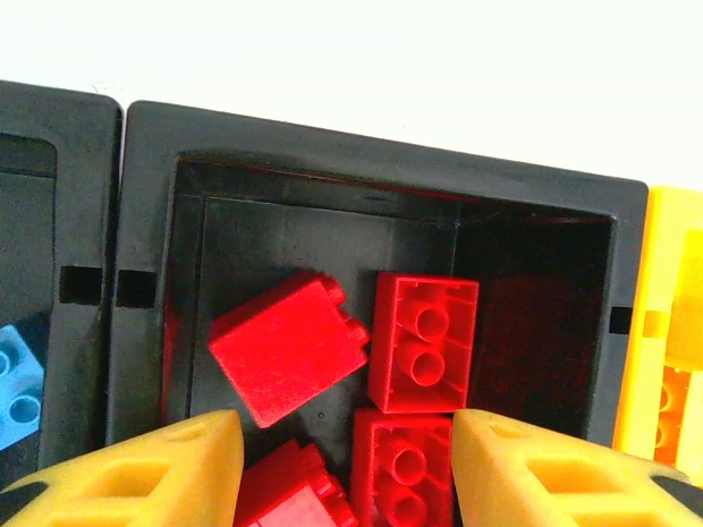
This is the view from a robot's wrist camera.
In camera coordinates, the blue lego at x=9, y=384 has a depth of 0.127 m.
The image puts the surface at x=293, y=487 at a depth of 0.140 m.
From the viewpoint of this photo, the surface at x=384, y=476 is 0.161 m away.
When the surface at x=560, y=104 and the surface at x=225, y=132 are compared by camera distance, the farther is the surface at x=560, y=104.
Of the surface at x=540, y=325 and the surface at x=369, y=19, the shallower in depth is the surface at x=540, y=325.
